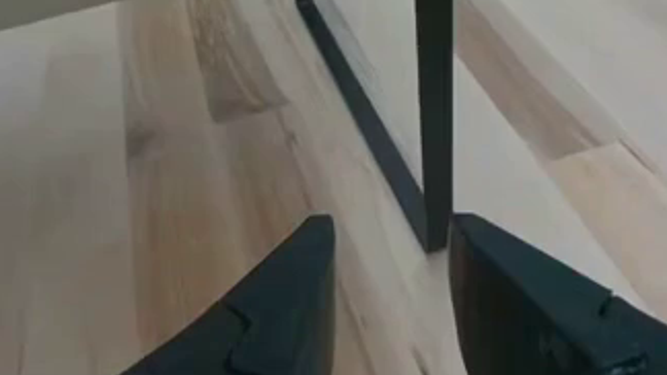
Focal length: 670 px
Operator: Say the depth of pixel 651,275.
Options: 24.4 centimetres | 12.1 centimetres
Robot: 24.4 centimetres
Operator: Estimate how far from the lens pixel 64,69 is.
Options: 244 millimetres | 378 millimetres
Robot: 378 millimetres
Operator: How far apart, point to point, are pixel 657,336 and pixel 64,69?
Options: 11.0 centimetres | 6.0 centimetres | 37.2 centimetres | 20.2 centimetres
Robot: 37.2 centimetres
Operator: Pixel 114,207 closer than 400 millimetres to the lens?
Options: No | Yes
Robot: Yes
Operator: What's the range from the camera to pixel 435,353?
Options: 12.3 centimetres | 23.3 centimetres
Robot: 23.3 centimetres
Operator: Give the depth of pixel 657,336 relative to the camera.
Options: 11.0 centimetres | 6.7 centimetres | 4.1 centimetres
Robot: 6.7 centimetres
